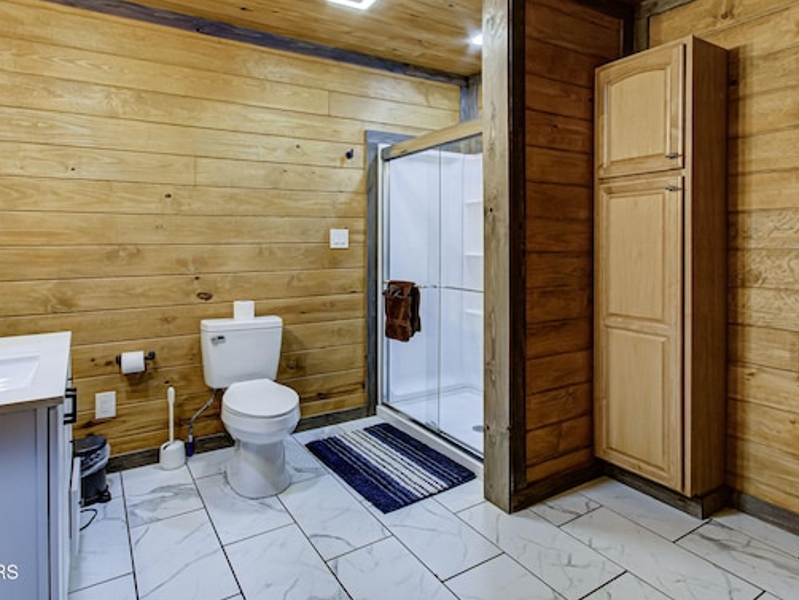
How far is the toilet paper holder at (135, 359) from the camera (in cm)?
262.1
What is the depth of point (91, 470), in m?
2.252
